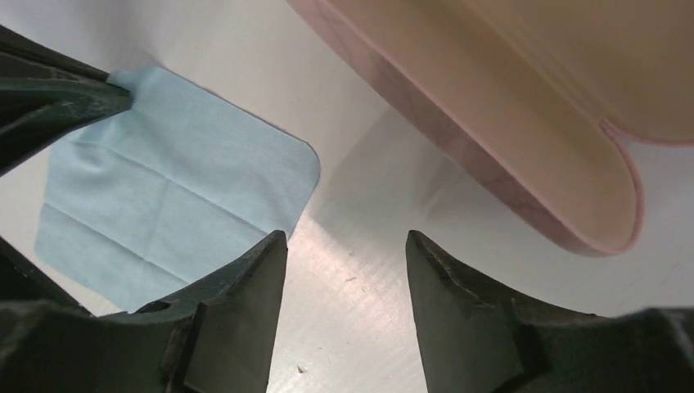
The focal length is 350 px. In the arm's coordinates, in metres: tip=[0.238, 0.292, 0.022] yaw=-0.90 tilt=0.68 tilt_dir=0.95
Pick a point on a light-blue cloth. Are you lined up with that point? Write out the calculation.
Light-blue cloth: pixel (179, 179)
Where the gripper would land if it went straight down: (354, 224)
Offset right in the image ≈ -0.091 m
Offset up in the image ≈ 0.017 m
Image right, in the arm's axes = (cos(yaw), sin(yaw)) = (cos(-0.90), sin(-0.90)) = (0.622, -0.783)
Image up, in the arm's axes = (-sin(yaw), cos(yaw)) = (0.783, 0.622)
Move = offset right × image right + offset up × image up = -0.091 × (0.622, -0.783) + 0.017 × (0.783, 0.622) = (-0.043, 0.082) m
Target = tip + move = (0.238, 0.292) + (-0.043, 0.082) = (0.195, 0.374) m
Distance to move = √((-0.043)² + 0.082²) = 0.093 m
Lined up (within 0.02 m)? 0.093 ≥ 0.02, so no
